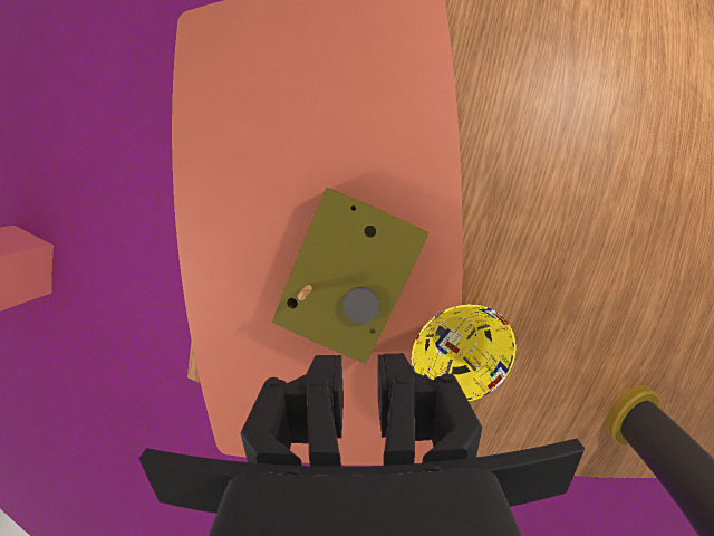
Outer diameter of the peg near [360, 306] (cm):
3.4
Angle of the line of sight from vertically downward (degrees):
11
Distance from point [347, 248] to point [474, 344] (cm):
17.4
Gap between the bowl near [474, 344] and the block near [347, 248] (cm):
3.4
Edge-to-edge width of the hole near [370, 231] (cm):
1.1
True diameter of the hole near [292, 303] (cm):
1.1
